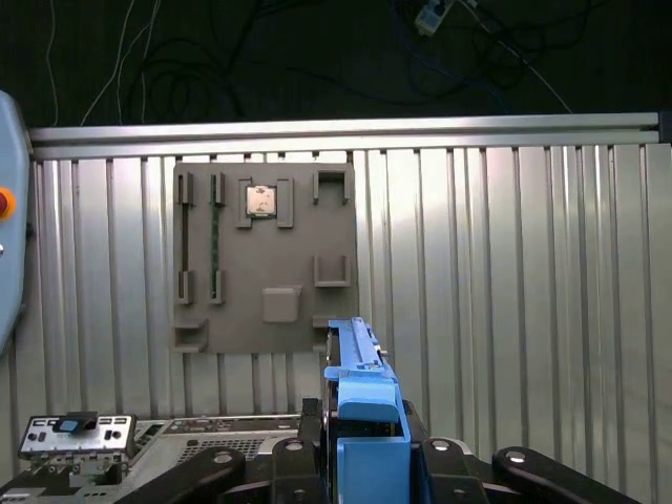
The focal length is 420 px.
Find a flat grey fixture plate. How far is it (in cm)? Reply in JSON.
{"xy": [264, 305], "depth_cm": 34.0}
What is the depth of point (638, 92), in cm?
136.6
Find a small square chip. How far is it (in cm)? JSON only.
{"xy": [260, 203], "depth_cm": 46.6}
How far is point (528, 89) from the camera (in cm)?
135.5
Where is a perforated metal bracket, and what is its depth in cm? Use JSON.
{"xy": [79, 431], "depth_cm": 34.5}
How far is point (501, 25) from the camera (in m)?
1.344
